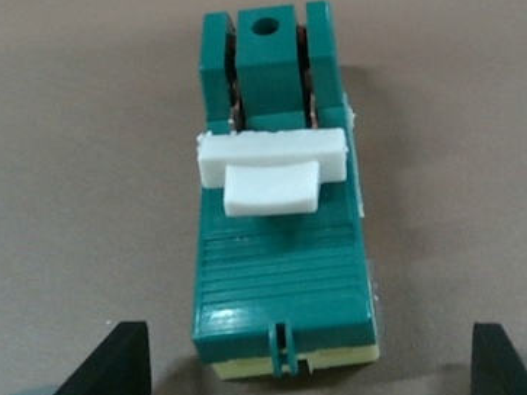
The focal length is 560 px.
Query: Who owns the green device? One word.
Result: Unknown
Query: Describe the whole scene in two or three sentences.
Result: A green, roughly rectangular plastic device with a white raised piece across it and a pale yellow base sits on a plain brownish-grey surface. Its top end has two slots with a round hole between them. Dark gripper fingertips show at the lower left and lower right edges.
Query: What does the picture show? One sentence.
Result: A green plastic device that looks like an electrical switch, with a white slider-like piece across it, sits on a plain brownish surface between two dark gripper fingertips.
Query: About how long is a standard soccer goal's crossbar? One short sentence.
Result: It spans about 7.3 metres between the posts.
Query: Which way, up or down in its own camera frame, should the end effector shift to point directly at the switch at (280, 225)? Tell me briefly.
Result: It's up.
